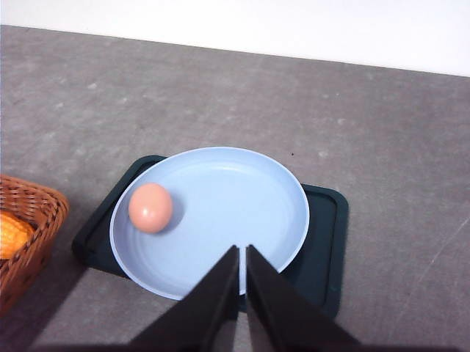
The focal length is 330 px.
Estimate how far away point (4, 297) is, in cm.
26.9
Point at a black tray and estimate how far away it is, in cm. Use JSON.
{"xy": [313, 273], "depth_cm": 31.4}
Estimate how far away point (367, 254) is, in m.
0.334
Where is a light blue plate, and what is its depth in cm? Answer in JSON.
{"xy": [236, 197], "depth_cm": 37.5}
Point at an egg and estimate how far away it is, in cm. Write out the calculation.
Pixel: (150, 204)
Edge pixels: (150, 182), (150, 232)
Size in pixels = 232 - 182 = 50 px
Real size ≈ 5.2 cm
Depth = focal length × real size / size in pixels = 330 × 5.2 / 50 = 34.3 cm
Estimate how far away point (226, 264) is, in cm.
10.5
